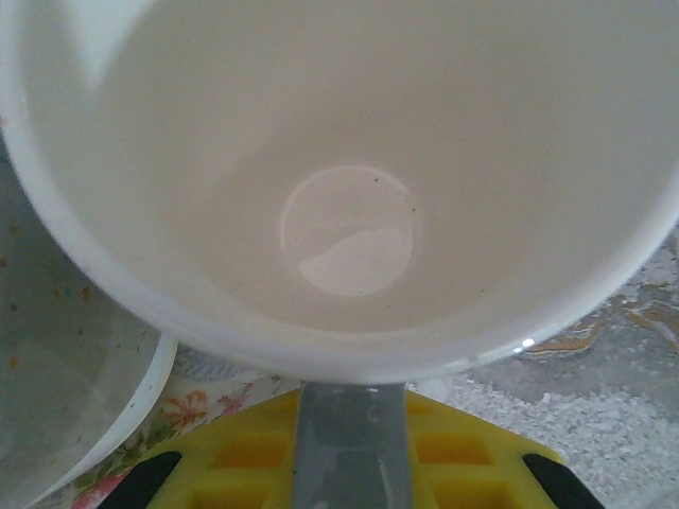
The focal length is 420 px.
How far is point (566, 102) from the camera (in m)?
0.072
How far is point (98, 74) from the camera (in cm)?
6.7
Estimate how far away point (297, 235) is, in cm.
13.2
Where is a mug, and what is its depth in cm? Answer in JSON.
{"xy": [359, 191], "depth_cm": 13.6}
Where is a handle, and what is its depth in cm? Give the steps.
Position in the image: (352, 463)
Edge pixels: (295, 445), (406, 445)
Apparent span = 406 - 295 = 111 px
Actual span ≈ 1.6 cm
Distance from the camera = focal length × actual span / apparent span = 420 × 1.6 / 111 = 6.1 cm
